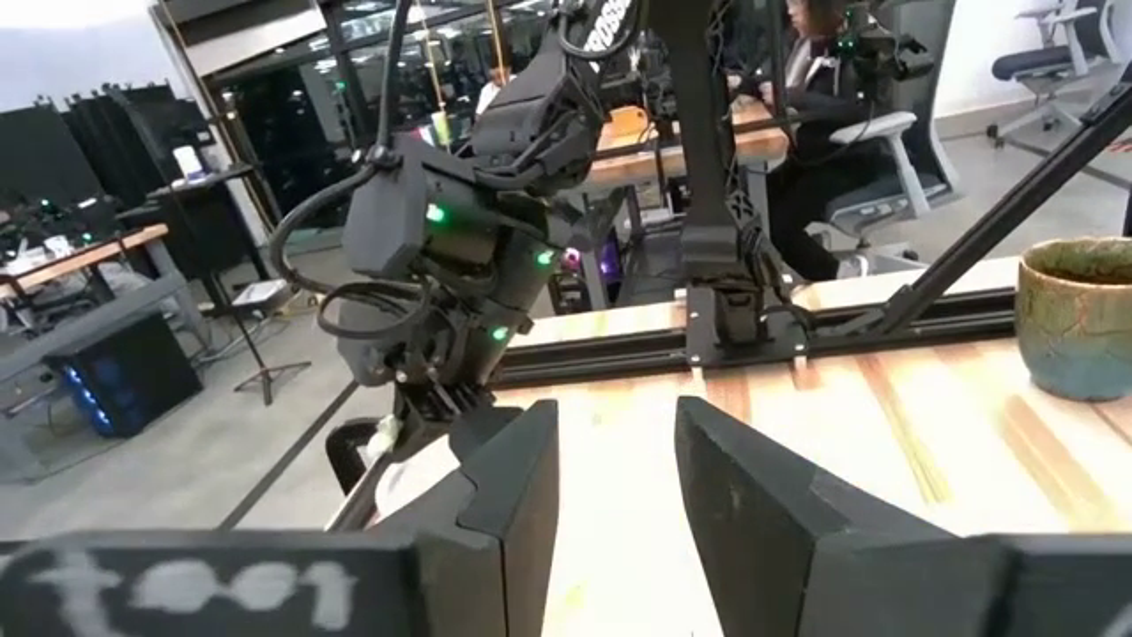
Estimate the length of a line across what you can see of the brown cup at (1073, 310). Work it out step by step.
Real size ≈ 13.4 cm
Opposite edges: (1073, 239), (1073, 399)
Apparent size = 399 - 239 = 160 px
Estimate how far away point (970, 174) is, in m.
3.32
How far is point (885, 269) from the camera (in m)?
2.19
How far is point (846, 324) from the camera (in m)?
0.61
